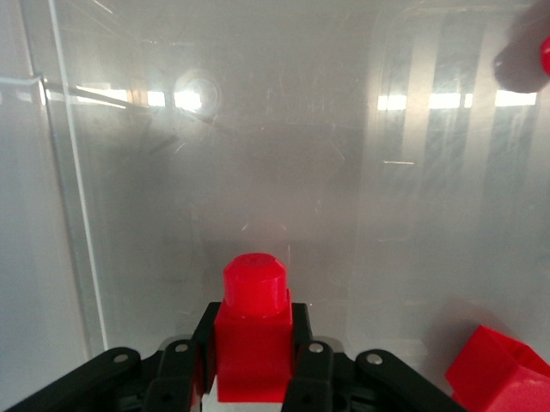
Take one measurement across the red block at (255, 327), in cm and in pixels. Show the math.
True size ≈ 3.0 cm
Opposite edges: (215, 327), (291, 327)
Apparent size = 291 - 215 = 76 px
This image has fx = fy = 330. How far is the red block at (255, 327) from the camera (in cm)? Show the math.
Distance = focal length * true size / apparent size = 330 * 3.0 / 76 = 13.0 cm
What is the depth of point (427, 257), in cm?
17.2
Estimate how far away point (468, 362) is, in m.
0.174
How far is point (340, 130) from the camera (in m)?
0.157
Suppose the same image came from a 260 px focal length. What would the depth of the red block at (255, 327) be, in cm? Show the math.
Distance = focal length * true size / apparent size = 260 * 3.0 / 76 = 10.3 cm
